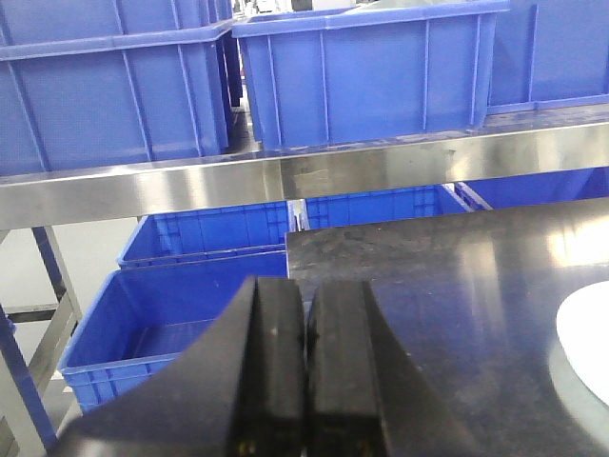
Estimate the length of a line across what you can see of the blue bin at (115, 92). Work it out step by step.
True size ≈ 16.5 cm
Endpoints: (113, 35), (118, 163)
Size in pixels = √((118 − 113)² + (163 − 35)²) = 128 px
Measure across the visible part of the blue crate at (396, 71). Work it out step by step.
True size ≈ 32.7 cm
Endpoints: (247, 84), (491, 63)
Size in pixels = √((491 − 247)² + (84 − 63)²) = 245 px
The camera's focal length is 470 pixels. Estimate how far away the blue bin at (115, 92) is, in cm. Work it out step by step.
Depth = focal length × true size / size in pixels = 470 × 16.5 / 128 = 60.6 cm
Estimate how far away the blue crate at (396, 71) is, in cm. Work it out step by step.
Depth = focal length × true size / size in pixels = 470 × 32.7 / 245 = 62.7 cm
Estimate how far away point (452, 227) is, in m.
0.60
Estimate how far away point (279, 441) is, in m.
0.08
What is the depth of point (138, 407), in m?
0.07
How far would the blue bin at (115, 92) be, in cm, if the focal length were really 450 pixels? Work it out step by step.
Depth = focal length × true size / size in pixels = 450 × 16.5 / 128 = 58.0 cm
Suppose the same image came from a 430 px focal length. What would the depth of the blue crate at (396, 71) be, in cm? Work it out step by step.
Depth = focal length × true size / size in pixels = 430 × 32.7 / 245 = 57.4 cm
